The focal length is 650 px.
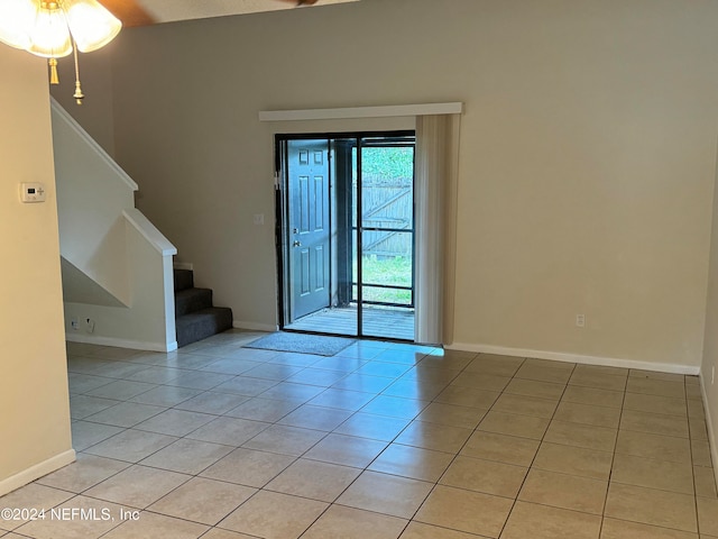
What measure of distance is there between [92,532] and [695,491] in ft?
9.28

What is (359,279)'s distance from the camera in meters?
6.26

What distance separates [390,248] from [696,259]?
256 centimetres

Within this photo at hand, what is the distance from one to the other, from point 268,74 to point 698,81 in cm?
369

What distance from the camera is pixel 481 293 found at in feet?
18.6

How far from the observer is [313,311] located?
6691 mm

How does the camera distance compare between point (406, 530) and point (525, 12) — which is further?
point (525, 12)

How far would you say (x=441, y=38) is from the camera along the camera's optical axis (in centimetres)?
550

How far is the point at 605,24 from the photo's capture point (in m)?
4.98

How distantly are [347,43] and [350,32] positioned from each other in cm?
10

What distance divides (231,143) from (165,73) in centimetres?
104

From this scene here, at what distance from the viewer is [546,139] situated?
5273mm

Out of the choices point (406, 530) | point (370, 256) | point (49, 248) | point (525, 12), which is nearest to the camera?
point (406, 530)

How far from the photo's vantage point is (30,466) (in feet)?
10.9

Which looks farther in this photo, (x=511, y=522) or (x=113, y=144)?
(x=113, y=144)

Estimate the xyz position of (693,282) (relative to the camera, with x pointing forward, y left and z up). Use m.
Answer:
(4.99, -2.58, -0.10)

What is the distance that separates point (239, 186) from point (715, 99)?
13.8ft

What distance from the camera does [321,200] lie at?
21.2 ft

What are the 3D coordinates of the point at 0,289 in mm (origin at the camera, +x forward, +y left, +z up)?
(3135, 1731, -95)

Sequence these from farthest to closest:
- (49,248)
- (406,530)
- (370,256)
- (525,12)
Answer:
(370,256) → (525,12) → (49,248) → (406,530)

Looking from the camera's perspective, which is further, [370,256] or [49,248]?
[370,256]

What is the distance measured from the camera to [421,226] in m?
5.73

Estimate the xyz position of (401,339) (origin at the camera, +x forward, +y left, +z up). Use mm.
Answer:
(6098, -395, -659)
